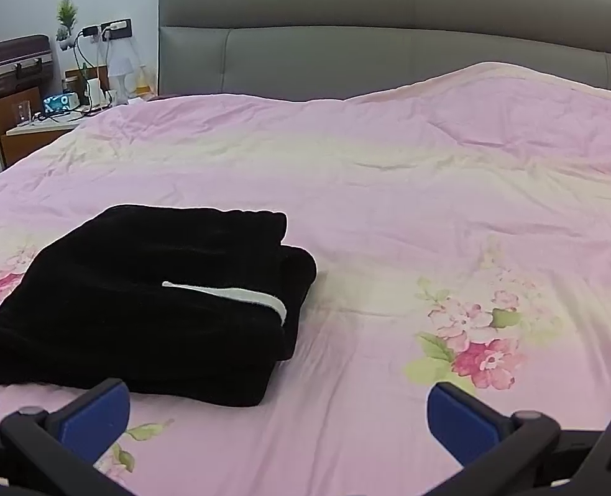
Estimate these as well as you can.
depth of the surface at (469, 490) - 6.2 cm
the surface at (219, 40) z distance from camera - 145.7 cm
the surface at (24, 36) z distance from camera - 171.1 cm
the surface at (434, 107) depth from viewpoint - 109.0 cm
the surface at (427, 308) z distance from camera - 45.4 cm
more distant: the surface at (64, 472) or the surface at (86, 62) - the surface at (86, 62)
